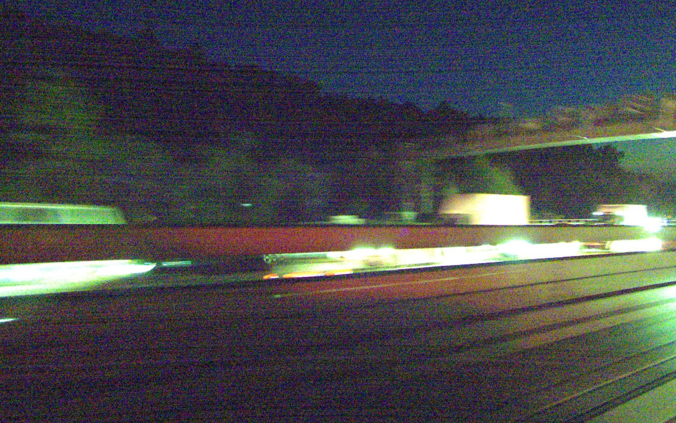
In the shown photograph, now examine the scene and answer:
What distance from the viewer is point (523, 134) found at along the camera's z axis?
25.0 m

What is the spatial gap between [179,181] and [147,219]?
314 cm

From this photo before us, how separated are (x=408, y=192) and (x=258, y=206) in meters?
14.0

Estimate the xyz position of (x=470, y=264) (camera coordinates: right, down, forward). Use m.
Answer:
(1.04, 0.40, 2.92)

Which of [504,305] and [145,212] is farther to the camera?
[145,212]

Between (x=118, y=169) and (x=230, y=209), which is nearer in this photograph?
(x=118, y=169)

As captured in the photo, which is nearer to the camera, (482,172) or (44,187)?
(44,187)

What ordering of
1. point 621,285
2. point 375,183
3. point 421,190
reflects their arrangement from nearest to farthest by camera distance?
point 621,285, point 421,190, point 375,183

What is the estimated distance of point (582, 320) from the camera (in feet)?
12.1

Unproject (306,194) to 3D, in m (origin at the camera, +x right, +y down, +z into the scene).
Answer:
(-2.83, -1.52, 33.79)

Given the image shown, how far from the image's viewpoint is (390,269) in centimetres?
256

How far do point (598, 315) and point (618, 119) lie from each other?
21581 millimetres

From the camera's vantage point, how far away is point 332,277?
7.58 feet

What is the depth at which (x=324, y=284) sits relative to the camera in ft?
7.23

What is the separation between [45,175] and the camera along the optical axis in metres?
22.1

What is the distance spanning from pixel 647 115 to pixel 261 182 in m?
23.7

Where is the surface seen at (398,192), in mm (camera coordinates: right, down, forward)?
(6416, -1927, 39735)

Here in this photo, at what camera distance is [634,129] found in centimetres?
1903

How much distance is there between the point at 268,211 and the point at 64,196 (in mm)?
12864

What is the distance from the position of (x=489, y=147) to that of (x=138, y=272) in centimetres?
2776

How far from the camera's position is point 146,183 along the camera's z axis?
2443 cm

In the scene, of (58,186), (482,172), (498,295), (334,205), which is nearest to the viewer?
(498,295)

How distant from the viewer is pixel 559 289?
3413mm
